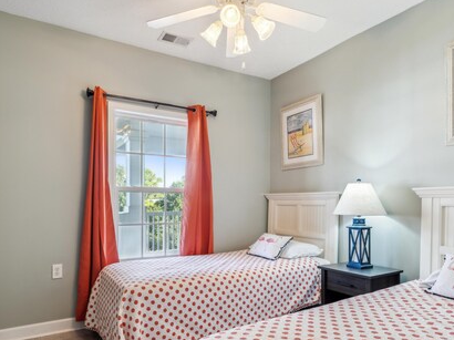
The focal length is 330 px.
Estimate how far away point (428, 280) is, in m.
2.116
